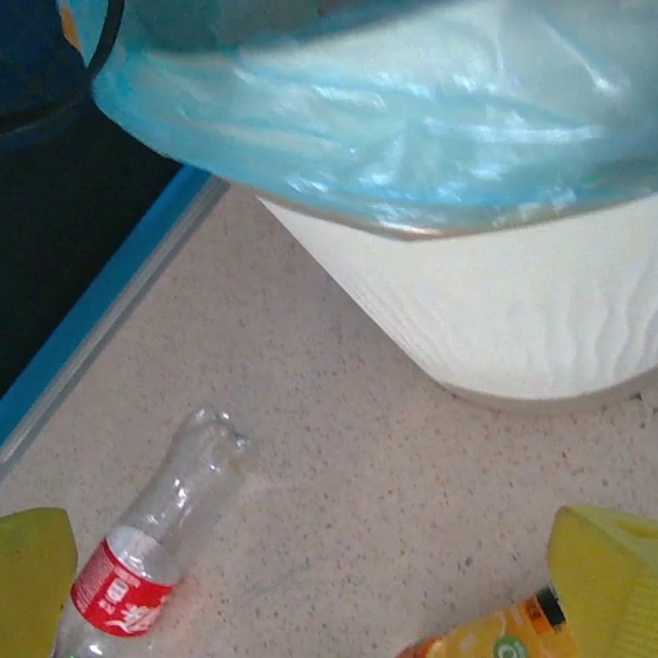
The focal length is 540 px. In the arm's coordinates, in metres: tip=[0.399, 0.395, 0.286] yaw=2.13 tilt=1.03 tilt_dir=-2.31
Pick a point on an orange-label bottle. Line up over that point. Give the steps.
Orange-label bottle: pixel (529, 629)
Where the gripper would land: (503, 603)
Offset right in the picture ≈ 0.016 m
Offset up in the picture ≈ -0.015 m
Picture right, in the arm's axes = (cos(yaw), sin(yaw)) = (cos(2.13), sin(2.13)) = (-0.531, 0.848)
Picture up, in the arm's axes = (-sin(yaw), cos(yaw)) = (-0.848, -0.531)
Move = offset right × picture right + offset up × picture up = 0.016 × (-0.531, 0.848) + (-0.015) × (-0.848, -0.531) = (0.004, 0.022) m
Goal = tip + move = (0.399, 0.395) + (0.004, 0.022) = (0.403, 0.417) m
Distance to move = √(0.004² + 0.022²) = 0.022 m
Lined up to begin with (within 0.02 m)? 0.022 ≥ 0.02, so no
